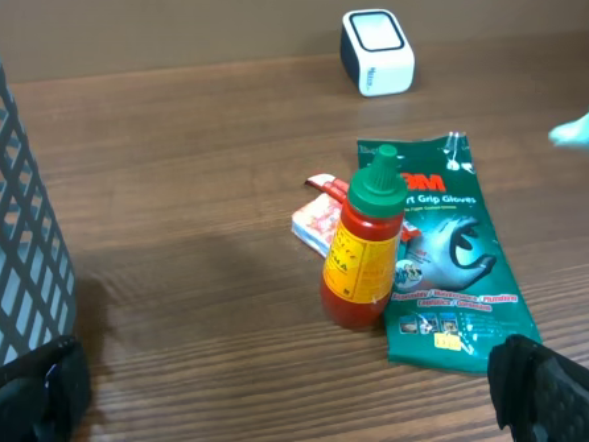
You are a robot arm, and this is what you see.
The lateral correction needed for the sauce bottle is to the right.
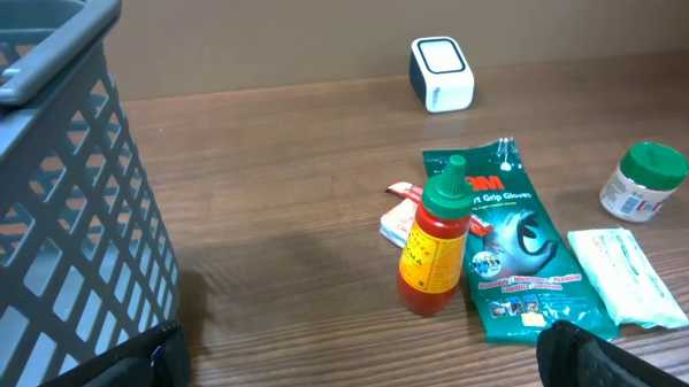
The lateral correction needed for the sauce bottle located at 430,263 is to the right.
